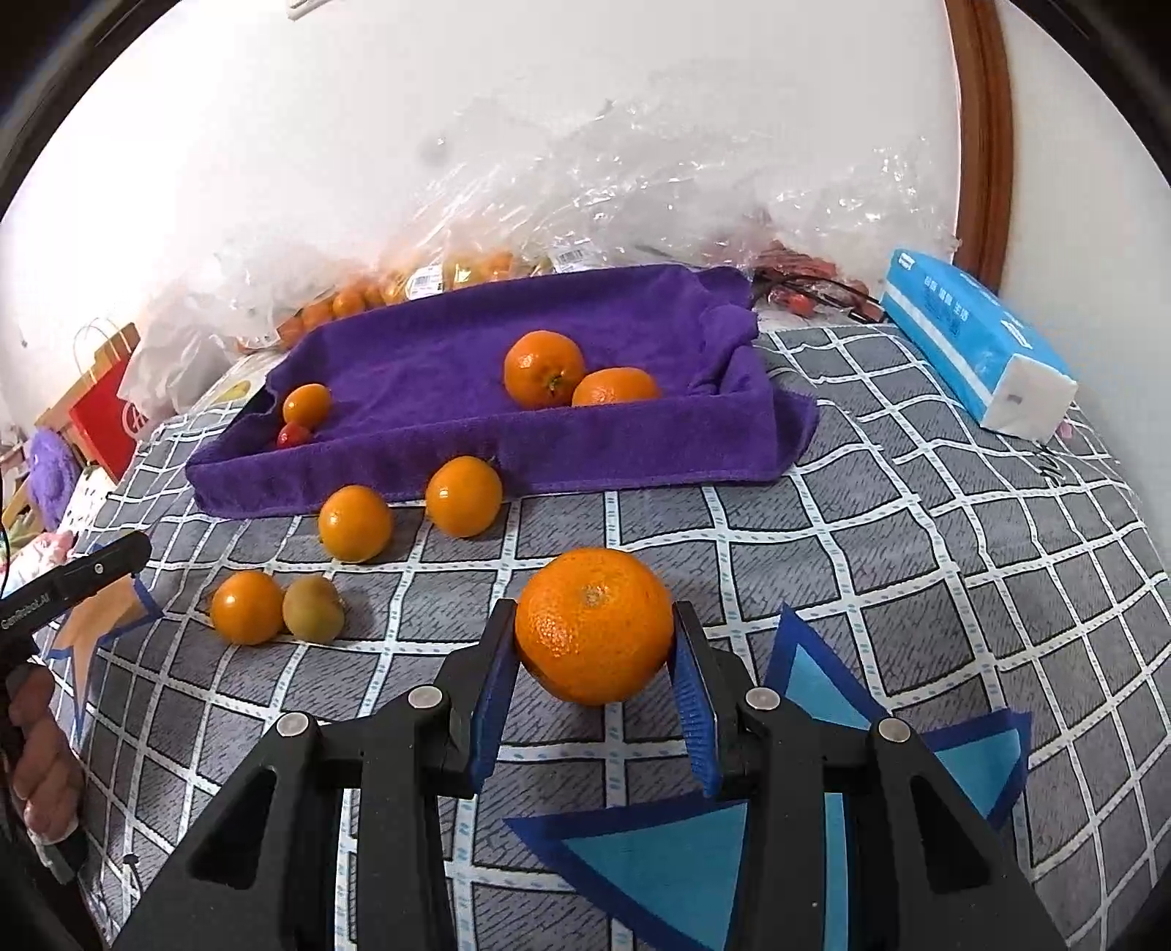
Operator: Scanning the image like a line of English text, which would you come to first, the small orange fruit located at (x=465, y=493) or the blue tissue pack located at (x=953, y=338)?
Robot: The small orange fruit
Operator: If I put my fingers on the left side of the large orange mandarin located at (x=595, y=625), from the camera's view, are they between the large orange mandarin located at (x=595, y=625) and the blue tissue pack located at (x=953, y=338)?
Robot: No
Operator: If a depth cutoff kept only the closer of the blue tissue pack located at (x=953, y=338) and the large orange mandarin located at (x=595, y=625), would the blue tissue pack located at (x=953, y=338) be cut out?
Robot: Yes
